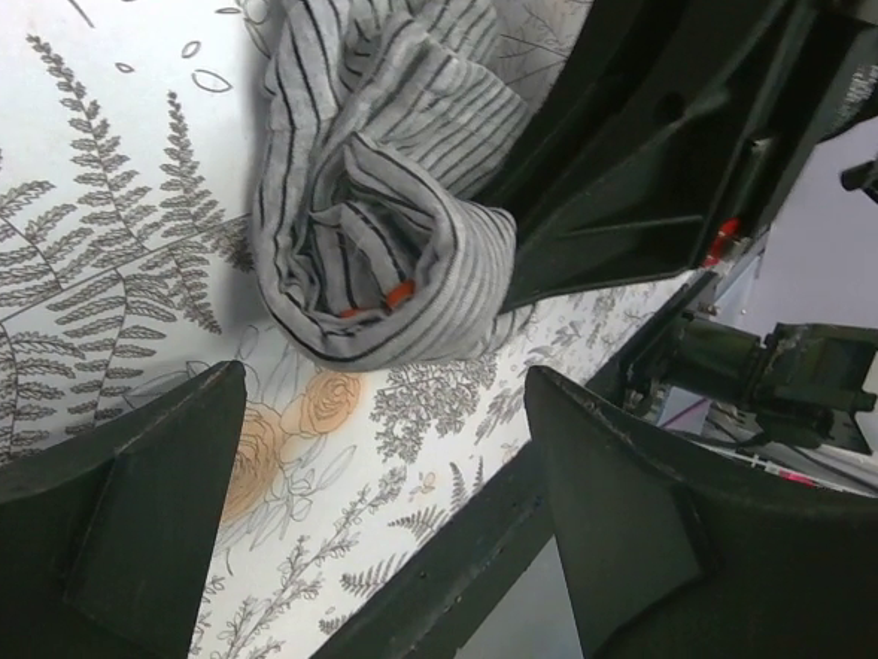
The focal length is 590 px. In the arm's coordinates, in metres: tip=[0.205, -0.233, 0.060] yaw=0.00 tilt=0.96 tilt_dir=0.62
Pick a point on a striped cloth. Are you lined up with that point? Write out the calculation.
Striped cloth: at (382, 270)
Spot straight below the gripper: (281, 333)
Offset right in the picture ≈ -0.002 m
Offset up in the picture ≈ 0.029 m
Picture right, in the arm's axes = (cos(yaw), sin(yaw)) = (cos(0.00), sin(0.00)) = (1.000, 0.000)
Picture up, in the arm's axes = (-sin(yaw), cos(yaw)) = (0.000, 1.000)
Move = offset right × picture right + offset up × picture up = -0.002 × (1.000, 0.000) + 0.029 × (0.000, 1.000) = (-0.002, 0.029) m
New position = tip + move = (0.205, -0.233) + (-0.002, 0.029) = (0.203, -0.204) m
Distance to move = √((-0.002)² + 0.029²) = 0.029 m
Lined up (within 0.02 m)? 0.029 ≥ 0.02, so no
